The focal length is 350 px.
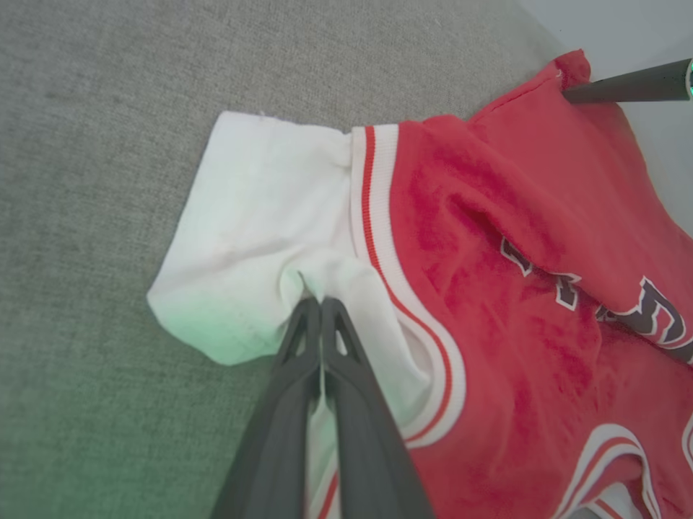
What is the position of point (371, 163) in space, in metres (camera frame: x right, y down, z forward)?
(0.009, -0.036, 0.135)

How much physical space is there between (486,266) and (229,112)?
12.0 centimetres

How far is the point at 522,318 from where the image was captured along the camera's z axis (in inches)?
6.37

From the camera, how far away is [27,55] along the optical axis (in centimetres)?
9.5

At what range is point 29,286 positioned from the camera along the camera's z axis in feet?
0.278

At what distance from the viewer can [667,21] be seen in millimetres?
538

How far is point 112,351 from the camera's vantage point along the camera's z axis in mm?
91

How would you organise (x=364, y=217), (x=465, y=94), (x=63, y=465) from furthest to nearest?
(x=465, y=94) → (x=364, y=217) → (x=63, y=465)

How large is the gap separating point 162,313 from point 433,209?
0.104 metres

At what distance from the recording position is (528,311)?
0.544ft

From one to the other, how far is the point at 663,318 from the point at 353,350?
0.706 ft

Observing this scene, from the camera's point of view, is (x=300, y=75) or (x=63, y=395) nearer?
(x=63, y=395)

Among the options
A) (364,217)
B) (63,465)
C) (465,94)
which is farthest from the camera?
(465,94)

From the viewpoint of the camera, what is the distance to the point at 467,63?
20.9cm

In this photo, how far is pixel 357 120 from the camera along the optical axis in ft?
0.495

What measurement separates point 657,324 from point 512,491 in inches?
5.59

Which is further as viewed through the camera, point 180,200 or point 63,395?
point 180,200

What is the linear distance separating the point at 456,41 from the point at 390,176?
0.129 metres

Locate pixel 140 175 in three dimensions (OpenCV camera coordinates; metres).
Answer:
(-0.062, -0.025, 0.103)

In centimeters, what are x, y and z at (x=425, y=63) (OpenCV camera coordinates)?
(4.0, -10.1, 18.7)

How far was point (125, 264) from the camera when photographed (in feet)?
0.317

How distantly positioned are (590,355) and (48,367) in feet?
0.723

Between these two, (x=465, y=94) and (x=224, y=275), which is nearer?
(x=224, y=275)
